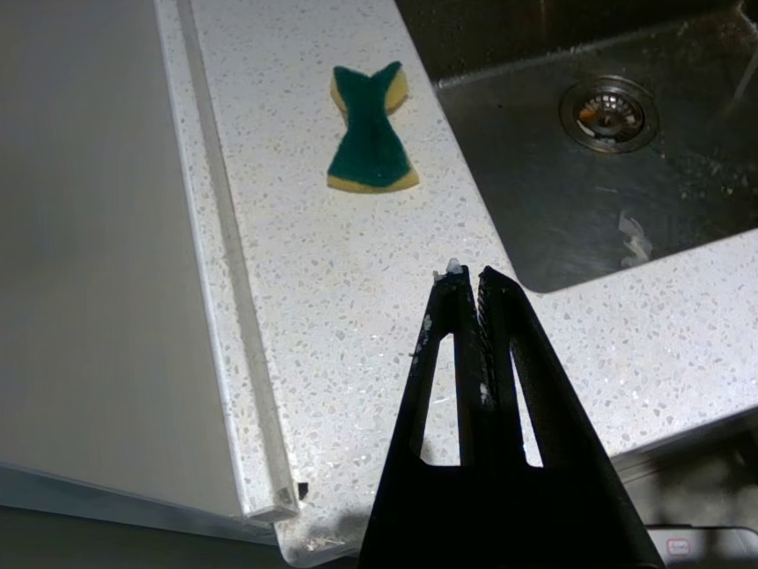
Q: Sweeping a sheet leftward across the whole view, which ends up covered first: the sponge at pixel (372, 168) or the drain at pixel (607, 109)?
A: the drain
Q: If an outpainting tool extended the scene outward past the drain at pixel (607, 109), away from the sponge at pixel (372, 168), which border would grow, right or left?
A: right
